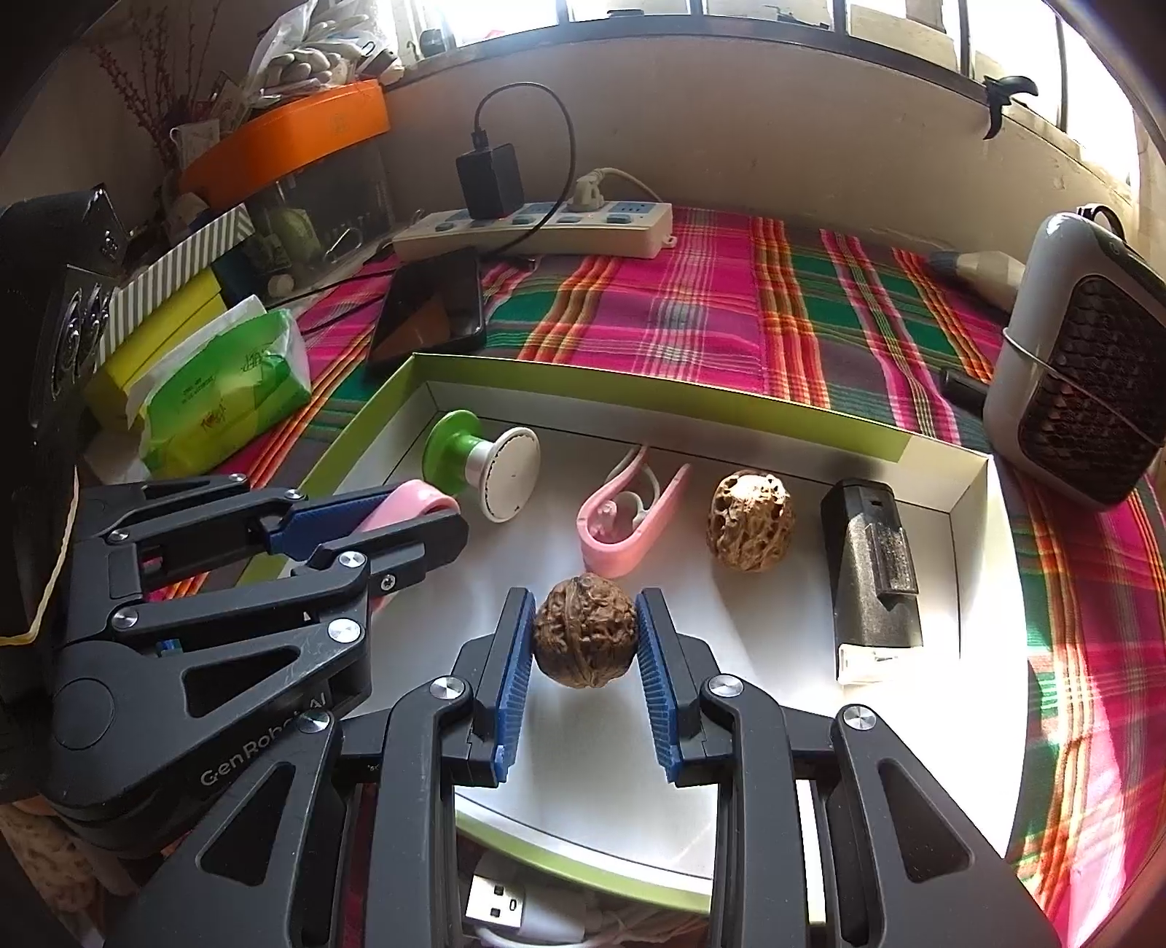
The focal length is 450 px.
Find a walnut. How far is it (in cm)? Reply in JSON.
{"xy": [584, 626], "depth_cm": 10.7}
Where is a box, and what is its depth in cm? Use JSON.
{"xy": [584, 808], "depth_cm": 10.2}
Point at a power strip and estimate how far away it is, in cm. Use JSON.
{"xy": [625, 228], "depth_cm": 28.7}
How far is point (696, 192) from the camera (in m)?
0.382
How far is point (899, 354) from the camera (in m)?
0.209
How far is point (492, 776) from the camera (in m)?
0.066
